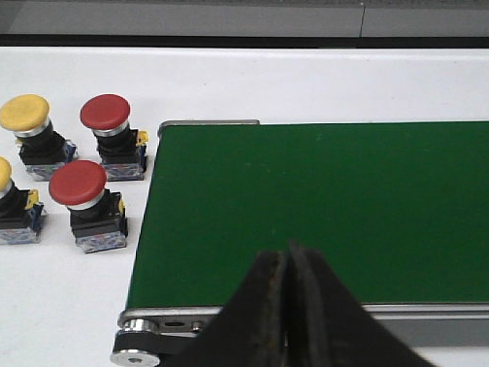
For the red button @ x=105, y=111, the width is 0.037 meters.
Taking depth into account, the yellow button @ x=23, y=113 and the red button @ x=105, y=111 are 0.062 meters apart.
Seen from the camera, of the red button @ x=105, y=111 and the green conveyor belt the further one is the red button.
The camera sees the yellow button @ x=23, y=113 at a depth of 0.370 meters.
